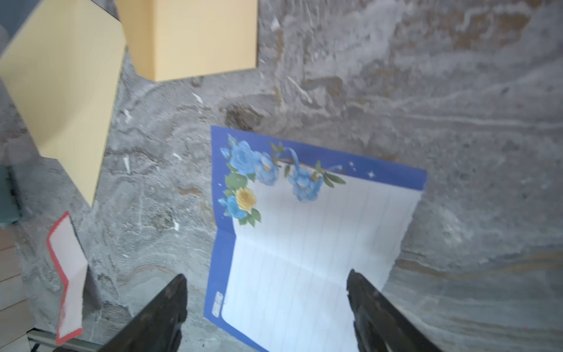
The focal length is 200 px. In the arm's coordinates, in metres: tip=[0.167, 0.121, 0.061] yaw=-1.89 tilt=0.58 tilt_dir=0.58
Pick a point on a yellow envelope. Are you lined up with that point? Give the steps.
Yellow envelope: at (188, 38)
Where the gripper would land: (306, 240)
Gap right in the image ≈ -0.111 m
Gap up in the image ≈ 0.152 m
Image right, in the arm's axes = (cos(yaw), sin(yaw)) = (cos(-1.89), sin(-1.89)) = (-0.314, -0.949)
Image up, in the arm's axes = (-sin(yaw), cos(yaw)) = (0.949, -0.314)
Move = gap right · image right + gap up · image up = -0.111 · (-0.314, -0.949) + 0.152 · (0.949, -0.314) = (0.179, 0.058) m
Goal = tip + move = (0.167, 0.121) + (0.179, 0.058) = (0.346, 0.179) m
Distance to move = √(0.179² + 0.058²) = 0.188 m
Lined up (within 0.02 m)? 0.188 ≥ 0.02, so no
